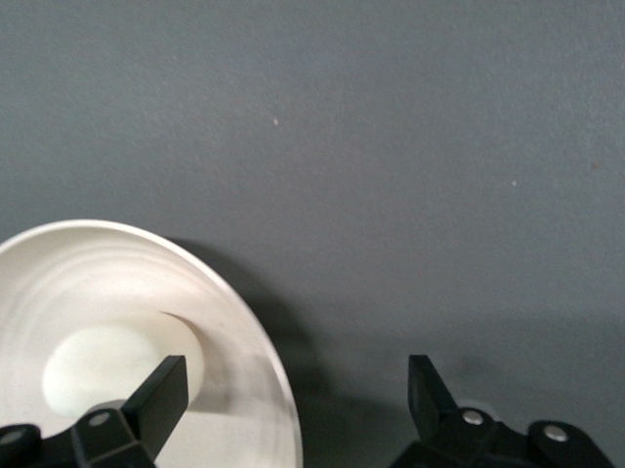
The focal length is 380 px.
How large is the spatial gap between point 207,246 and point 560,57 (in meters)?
0.178

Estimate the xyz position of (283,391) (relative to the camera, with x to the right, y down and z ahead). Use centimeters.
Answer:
(-1.3, 6.6, 15.9)

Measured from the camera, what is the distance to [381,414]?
176mm

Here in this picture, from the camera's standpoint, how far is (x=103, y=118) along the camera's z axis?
0.196 meters

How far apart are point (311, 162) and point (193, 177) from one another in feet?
0.197

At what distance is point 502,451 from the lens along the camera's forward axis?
0.097 m

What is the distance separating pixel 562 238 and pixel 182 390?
169 millimetres

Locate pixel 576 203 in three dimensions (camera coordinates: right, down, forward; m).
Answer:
(0.110, -0.014, 0.157)

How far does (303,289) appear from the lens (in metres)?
0.180

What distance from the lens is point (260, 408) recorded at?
17.8 centimetres

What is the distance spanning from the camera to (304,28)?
0.573 ft

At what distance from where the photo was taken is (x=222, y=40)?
18.2 centimetres

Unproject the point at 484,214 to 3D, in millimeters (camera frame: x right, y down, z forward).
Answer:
(74, -9, 164)

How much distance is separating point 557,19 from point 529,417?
6.70 inches

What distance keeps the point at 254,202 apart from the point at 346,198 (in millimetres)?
44

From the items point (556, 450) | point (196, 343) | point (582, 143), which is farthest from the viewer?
point (196, 343)

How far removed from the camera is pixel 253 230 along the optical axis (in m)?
0.184

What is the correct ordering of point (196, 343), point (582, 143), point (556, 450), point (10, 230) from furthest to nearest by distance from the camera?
point (10, 230), point (196, 343), point (582, 143), point (556, 450)

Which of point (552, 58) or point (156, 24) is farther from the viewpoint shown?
point (156, 24)

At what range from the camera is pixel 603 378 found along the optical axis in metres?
0.158

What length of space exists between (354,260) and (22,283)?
17.1cm

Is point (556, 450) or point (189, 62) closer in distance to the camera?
point (556, 450)
